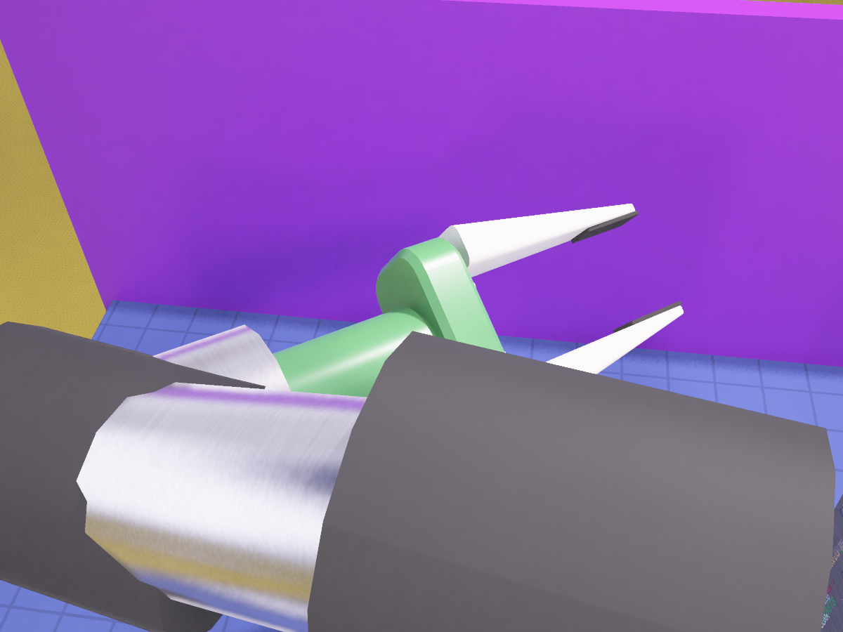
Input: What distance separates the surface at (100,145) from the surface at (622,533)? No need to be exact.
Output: 660 millimeters.
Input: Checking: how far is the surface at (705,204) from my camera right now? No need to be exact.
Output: 703 millimeters.
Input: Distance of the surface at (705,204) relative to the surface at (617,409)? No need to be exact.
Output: 527 millimeters.
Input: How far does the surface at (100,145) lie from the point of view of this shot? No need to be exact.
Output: 749 millimeters.
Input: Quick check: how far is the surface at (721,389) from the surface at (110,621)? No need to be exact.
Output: 528 millimeters.
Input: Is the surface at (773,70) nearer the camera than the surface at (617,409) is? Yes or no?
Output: No.
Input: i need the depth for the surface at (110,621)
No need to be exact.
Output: 657 millimeters.
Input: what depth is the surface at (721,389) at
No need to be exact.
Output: 793 millimeters.
